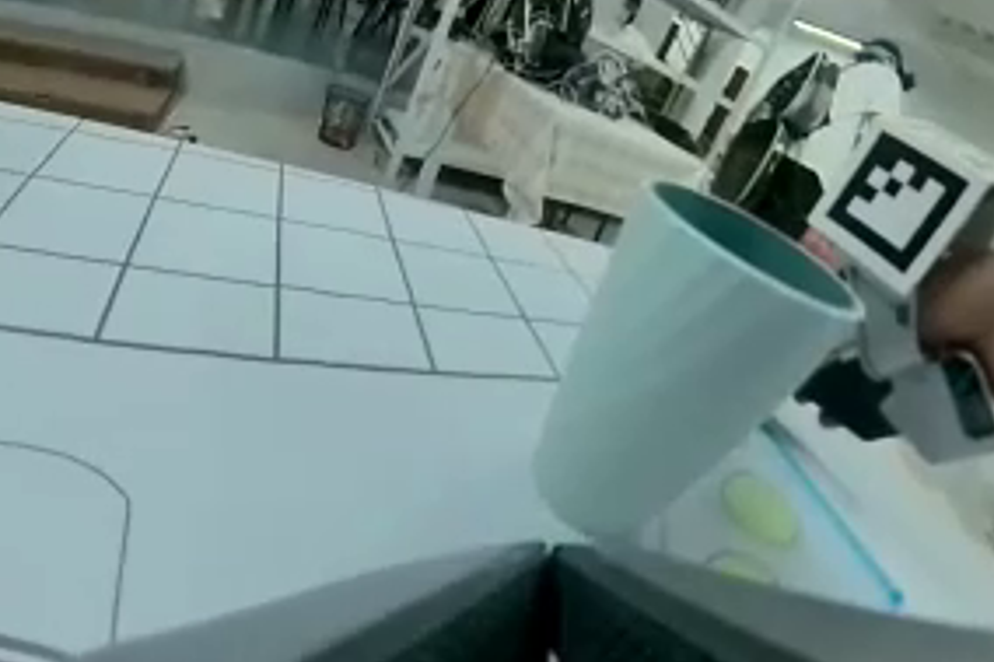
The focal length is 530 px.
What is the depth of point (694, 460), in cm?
16.5
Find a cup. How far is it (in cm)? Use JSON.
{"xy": [687, 355], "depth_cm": 14.2}
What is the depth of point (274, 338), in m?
0.206
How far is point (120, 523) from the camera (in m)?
0.117
